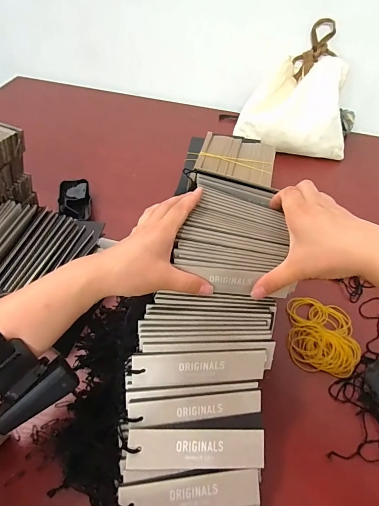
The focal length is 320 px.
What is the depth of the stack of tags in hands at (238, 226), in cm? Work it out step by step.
Edges: (246, 185), (215, 292)
Actual size ≈ 12.9 cm
Size in the image = √((246 - 215)² + (292 - 185)²) = 111 px
Distance = focal length · actual size / size in the image = 320 · 12.9 / 111 = 37.2 cm
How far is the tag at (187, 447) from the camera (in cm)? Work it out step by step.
Edges: (128, 447), (264, 447)
Actual size ≈ 12.5 cm
Size in the image = 264 - 128 = 136 px
Distance = focal length · actual size / size in the image = 320 · 12.5 / 136 = 29.4 cm
